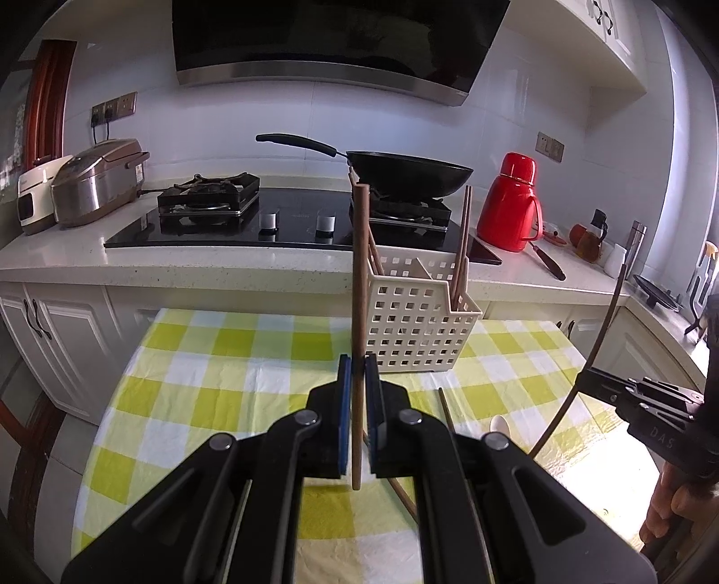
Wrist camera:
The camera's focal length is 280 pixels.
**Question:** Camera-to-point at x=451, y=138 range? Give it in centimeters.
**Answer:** 83.2 cm.

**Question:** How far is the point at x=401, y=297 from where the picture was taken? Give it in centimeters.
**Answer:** 28.9 cm.

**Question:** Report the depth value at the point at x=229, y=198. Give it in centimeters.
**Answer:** 50.8 cm.

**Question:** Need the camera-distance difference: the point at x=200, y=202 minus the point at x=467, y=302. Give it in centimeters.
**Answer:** 15.6 cm.

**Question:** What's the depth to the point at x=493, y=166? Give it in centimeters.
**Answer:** 89.9 cm.

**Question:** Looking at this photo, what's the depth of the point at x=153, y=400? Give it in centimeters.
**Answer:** 25.2 cm.

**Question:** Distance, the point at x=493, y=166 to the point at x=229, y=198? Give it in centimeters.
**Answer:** 93.2 cm.

